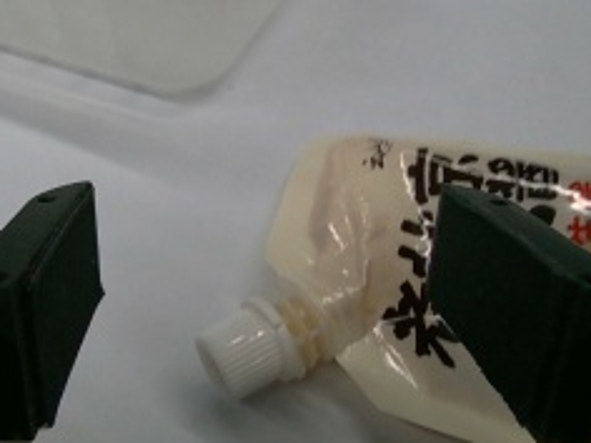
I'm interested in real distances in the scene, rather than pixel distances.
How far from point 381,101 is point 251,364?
0.349 ft

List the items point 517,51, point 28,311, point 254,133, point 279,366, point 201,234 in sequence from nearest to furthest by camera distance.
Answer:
point 28,311
point 279,366
point 201,234
point 254,133
point 517,51

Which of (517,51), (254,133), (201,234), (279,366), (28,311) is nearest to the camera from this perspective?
(28,311)

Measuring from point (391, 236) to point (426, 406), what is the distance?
0.134 feet

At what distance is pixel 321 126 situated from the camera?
0.19 meters

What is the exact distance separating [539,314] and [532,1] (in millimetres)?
186

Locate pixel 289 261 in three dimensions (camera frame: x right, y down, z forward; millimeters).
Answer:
(-2, 11, 149)

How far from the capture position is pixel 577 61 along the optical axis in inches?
7.99

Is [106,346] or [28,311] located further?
[106,346]

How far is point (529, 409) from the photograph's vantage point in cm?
8.0

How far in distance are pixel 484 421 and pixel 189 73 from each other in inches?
5.24

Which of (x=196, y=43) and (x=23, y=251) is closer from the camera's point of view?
(x=23, y=251)

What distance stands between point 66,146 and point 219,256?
7.4 cm

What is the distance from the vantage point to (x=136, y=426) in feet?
0.43

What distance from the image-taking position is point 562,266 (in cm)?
7.6

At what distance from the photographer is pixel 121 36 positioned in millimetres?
173

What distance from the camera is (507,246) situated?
8.5 cm

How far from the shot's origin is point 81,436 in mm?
129

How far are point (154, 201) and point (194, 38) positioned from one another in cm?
5.3

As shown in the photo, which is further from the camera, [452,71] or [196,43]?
[452,71]

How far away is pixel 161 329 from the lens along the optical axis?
14.5 centimetres

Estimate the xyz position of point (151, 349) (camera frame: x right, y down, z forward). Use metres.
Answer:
(-0.038, 0.034, 0.142)

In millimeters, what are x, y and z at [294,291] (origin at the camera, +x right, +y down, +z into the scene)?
(-1, 18, 141)
